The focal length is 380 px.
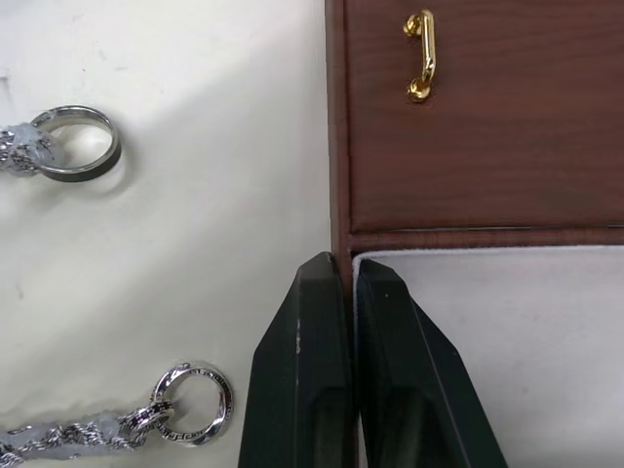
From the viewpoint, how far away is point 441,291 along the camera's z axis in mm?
96

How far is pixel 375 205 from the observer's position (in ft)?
0.273

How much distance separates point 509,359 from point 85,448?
108mm

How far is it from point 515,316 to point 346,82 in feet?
0.236

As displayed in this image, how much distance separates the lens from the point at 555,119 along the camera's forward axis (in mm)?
91

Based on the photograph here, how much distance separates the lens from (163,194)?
10.5 cm

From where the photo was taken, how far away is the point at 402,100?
3.50 inches

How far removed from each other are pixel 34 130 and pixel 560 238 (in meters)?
0.128

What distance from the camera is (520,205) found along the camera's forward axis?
0.282 ft

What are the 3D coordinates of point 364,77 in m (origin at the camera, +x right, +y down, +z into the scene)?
(0.013, -0.037, 0.089)

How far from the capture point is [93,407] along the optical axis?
95mm

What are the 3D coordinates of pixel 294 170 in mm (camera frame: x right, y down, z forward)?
(-5, -18, 110)

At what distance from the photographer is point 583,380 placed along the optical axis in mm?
96

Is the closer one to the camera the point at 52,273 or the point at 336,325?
the point at 336,325

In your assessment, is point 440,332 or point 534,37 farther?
point 534,37

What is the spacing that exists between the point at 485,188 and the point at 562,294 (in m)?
0.038

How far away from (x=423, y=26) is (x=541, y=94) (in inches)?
1.32

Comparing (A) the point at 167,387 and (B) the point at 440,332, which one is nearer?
(B) the point at 440,332

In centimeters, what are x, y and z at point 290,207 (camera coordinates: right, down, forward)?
(-0.6, -0.8, 10.8)

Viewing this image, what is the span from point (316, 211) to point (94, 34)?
3.25 inches

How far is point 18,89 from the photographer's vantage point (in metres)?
0.104
